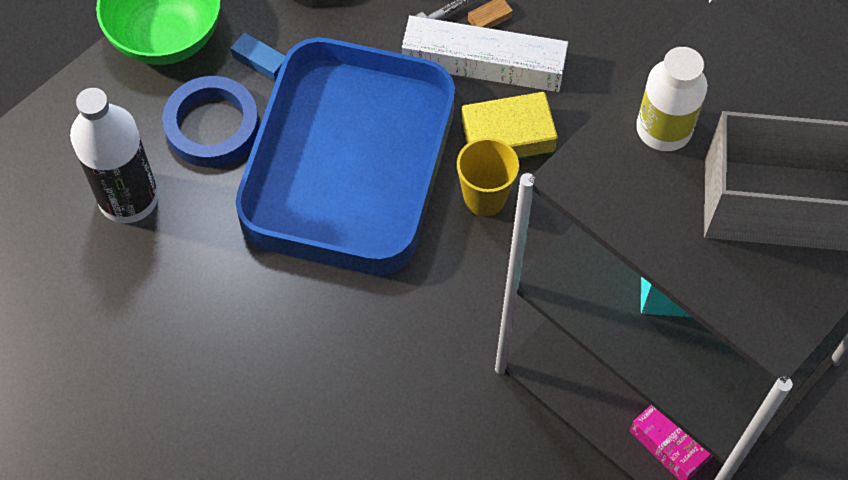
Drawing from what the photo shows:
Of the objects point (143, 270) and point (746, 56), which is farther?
point (143, 270)

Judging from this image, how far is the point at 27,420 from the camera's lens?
1498 mm

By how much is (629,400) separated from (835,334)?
0.259 metres

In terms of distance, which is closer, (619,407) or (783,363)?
(783,363)

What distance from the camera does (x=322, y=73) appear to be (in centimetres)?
168.4

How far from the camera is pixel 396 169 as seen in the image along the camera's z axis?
1628 mm

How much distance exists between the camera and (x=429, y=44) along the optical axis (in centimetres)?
165.8

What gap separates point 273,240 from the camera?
1557 mm

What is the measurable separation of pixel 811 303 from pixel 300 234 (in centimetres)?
65.3

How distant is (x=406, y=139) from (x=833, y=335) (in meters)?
0.552

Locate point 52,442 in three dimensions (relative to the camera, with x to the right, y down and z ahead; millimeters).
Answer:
(-383, 209, 1487)

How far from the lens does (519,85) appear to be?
1680mm

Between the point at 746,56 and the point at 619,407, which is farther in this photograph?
the point at 619,407

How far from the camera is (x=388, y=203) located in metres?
1.609

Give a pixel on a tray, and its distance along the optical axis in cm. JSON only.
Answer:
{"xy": [346, 156], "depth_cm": 163.5}

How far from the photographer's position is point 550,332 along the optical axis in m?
1.534

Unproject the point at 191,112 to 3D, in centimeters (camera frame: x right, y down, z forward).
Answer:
(-26.8, -14.7, 166.4)

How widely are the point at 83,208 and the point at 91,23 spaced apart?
3.926 feet
